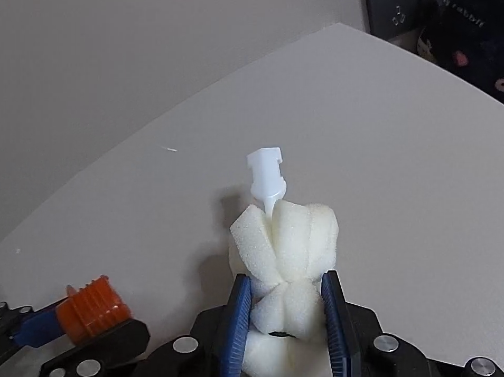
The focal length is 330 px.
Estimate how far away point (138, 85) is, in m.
0.253
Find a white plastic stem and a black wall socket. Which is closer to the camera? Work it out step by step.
White plastic stem: at (266, 175), depth ≈ 15.9 cm
Black wall socket: at (397, 3), depth ≈ 31.8 cm
Compare the depths: 15.9 < 31.8
Closer: white plastic stem
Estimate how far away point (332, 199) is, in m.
0.182
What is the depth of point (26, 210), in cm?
25.6
